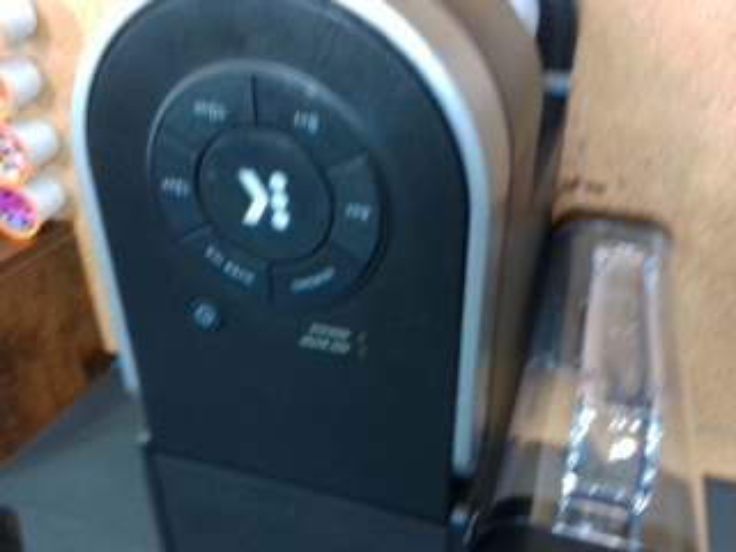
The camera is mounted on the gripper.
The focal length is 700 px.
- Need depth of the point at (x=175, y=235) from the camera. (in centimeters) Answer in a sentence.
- Looking through the camera, the point at (x=175, y=235) is about 20.3 cm away.
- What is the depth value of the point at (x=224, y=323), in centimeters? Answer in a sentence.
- Seen from the camera, the point at (x=224, y=323) lies at a depth of 21.4 cm.
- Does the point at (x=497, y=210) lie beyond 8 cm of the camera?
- yes
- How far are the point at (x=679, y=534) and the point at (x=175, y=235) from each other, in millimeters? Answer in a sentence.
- The distance of the point at (x=679, y=534) from the point at (x=175, y=235) is about 186 mm.
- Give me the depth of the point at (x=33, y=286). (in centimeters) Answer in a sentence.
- The point at (x=33, y=286) has a depth from the camera of 60.0 cm.
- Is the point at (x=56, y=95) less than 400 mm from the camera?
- no
